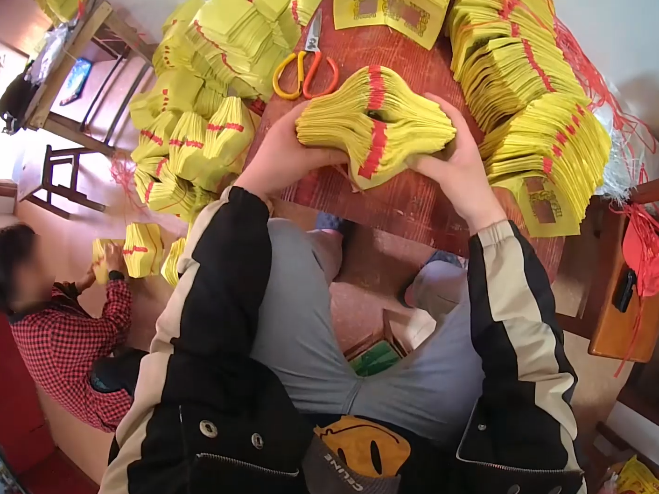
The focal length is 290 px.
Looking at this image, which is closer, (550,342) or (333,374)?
(550,342)

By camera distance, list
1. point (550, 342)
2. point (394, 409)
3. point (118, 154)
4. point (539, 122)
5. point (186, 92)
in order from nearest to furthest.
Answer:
point (550, 342), point (539, 122), point (394, 409), point (186, 92), point (118, 154)

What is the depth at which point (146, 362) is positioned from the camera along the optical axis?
25.5 centimetres

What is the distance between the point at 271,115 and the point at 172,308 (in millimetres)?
342

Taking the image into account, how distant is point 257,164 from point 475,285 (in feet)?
1.012

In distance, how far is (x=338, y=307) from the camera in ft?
3.030

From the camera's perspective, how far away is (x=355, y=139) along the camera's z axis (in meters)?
0.318

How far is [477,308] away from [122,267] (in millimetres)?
1130

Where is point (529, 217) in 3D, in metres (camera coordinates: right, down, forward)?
(0.342, -0.050, 0.401)

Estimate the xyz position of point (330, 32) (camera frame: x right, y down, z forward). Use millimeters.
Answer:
(-5, -411, 436)

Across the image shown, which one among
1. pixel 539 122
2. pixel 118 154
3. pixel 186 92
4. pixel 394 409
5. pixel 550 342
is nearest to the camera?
pixel 550 342

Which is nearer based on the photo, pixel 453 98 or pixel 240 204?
pixel 240 204

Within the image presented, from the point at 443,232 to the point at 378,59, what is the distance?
33.5 centimetres

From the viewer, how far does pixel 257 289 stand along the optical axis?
0.348 m

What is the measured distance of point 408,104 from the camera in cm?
30.9

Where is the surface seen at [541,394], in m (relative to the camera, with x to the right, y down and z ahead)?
(0.219, 0.158, 0.208)

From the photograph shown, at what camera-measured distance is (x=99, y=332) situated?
62.0cm

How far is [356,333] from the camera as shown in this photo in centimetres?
91.7

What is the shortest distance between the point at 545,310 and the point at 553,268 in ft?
0.792

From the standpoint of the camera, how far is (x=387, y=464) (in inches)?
9.38

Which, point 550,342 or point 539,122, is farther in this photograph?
point 539,122

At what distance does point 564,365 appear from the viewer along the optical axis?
24.2cm

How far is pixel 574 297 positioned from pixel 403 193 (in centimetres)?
102.3
